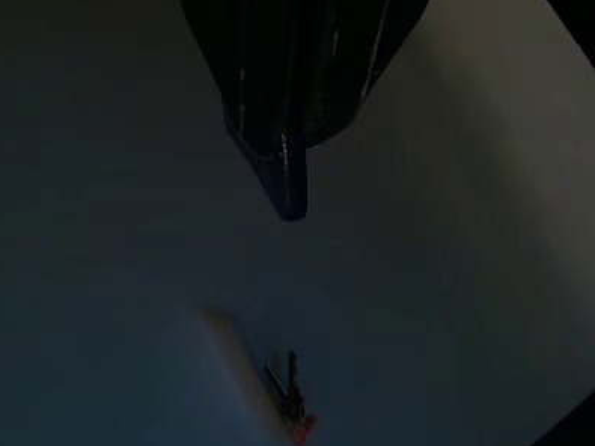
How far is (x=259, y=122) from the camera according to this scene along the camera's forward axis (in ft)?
0.280

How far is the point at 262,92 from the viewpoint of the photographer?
0.264ft

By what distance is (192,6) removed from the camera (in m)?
0.077

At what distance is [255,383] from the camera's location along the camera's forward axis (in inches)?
17.40

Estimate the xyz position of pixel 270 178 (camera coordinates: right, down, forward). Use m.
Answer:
(-0.005, -0.007, 0.097)

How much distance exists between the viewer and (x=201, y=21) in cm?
7.8

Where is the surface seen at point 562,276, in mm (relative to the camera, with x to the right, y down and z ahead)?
(367, 74, 888)

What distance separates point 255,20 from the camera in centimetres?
7.3

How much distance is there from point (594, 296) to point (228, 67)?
0.926 m

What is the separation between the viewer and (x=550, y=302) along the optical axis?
87.3 cm

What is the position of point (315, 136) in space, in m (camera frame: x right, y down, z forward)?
(0.002, -0.013, 0.090)

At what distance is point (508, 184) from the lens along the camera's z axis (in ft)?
2.967

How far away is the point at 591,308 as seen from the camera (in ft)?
2.930
